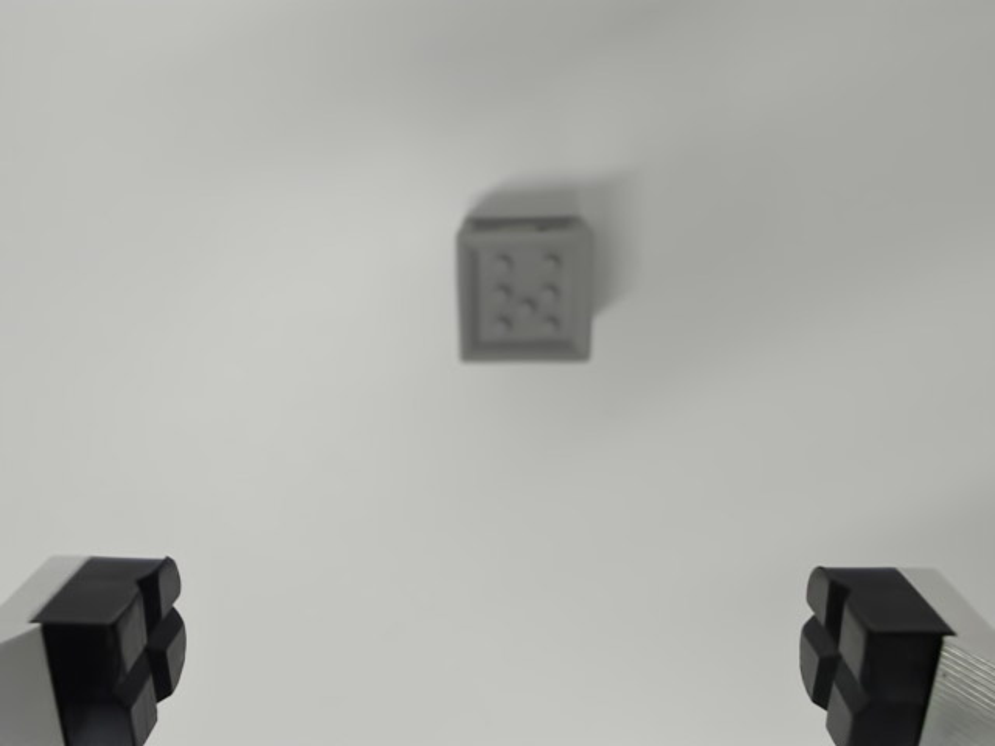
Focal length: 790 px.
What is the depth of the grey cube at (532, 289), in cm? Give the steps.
Real size: about 5.4 cm
Endpoints: (459, 289), (593, 289)
Size in pixels = 593 - 459 = 134 px
Distance from the camera = focal length * real size / size in pixels = 790 * 5.4 / 134 = 31.8 cm
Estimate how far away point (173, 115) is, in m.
0.352
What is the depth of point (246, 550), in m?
0.417
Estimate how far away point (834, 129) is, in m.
0.347
